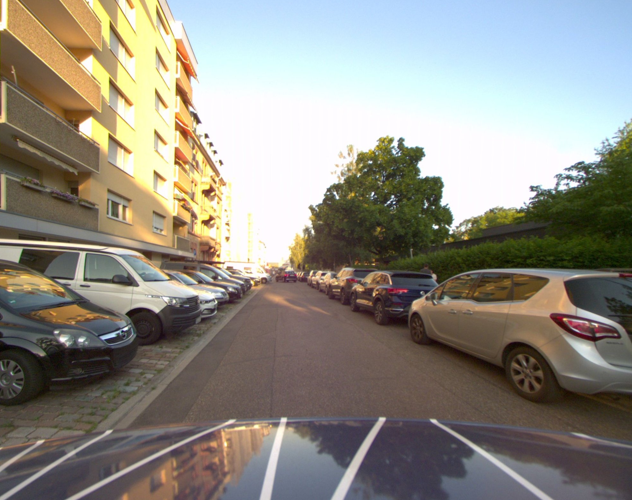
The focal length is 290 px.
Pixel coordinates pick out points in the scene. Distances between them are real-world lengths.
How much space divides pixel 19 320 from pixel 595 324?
6.41 meters

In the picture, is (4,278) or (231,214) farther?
(231,214)

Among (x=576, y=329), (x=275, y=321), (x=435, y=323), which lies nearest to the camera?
(x=576, y=329)

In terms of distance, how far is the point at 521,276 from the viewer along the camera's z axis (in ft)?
33.8

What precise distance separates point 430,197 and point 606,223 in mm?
12201

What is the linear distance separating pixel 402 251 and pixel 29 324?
84.0 ft

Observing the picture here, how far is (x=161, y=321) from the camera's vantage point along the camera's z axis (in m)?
5.38

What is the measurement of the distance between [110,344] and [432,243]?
2422cm

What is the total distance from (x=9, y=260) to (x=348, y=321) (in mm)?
8497

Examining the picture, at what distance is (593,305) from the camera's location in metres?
3.31

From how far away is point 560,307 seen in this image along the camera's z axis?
137 inches

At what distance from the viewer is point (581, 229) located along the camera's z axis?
12.1 m

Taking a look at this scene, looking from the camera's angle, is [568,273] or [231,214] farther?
[231,214]

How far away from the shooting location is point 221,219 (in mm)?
38246

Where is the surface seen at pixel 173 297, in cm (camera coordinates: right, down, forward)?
(-308, 100, 585)

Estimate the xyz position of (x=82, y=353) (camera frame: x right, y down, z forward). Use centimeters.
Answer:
(-281, 123, 312)

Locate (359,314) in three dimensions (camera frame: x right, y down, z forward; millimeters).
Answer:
(1546, 2412, 10880)

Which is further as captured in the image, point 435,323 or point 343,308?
point 343,308

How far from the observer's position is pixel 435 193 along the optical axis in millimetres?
23041

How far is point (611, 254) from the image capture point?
9.94m

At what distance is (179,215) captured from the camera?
74.2 feet

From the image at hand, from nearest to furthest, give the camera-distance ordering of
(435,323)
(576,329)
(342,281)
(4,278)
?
(576,329), (4,278), (435,323), (342,281)

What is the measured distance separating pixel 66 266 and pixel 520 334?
765 centimetres
